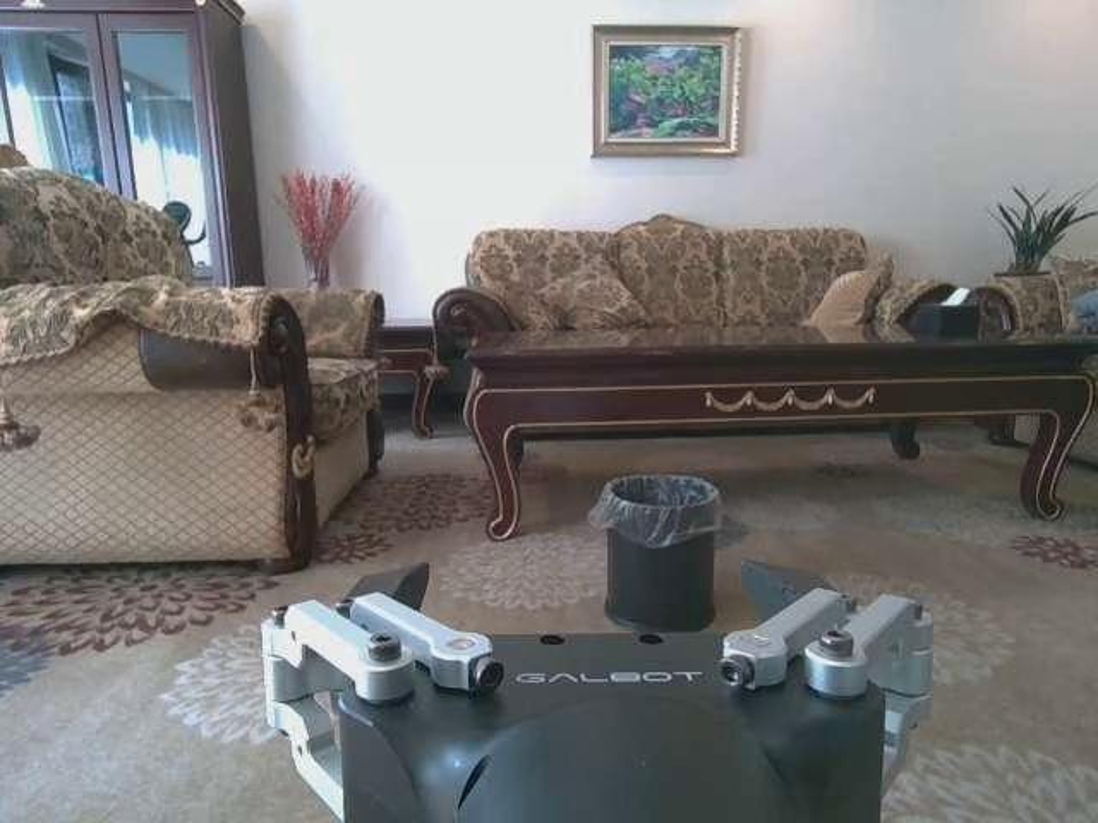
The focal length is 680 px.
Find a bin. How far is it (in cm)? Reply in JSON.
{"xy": [661, 552], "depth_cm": 123.0}
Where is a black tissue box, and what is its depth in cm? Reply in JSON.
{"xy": [944, 312], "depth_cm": 192.3}
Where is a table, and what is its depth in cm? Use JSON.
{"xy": [781, 400], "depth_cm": 177.0}
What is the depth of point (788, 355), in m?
1.720
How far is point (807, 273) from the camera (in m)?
3.419
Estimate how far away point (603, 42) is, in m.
3.477
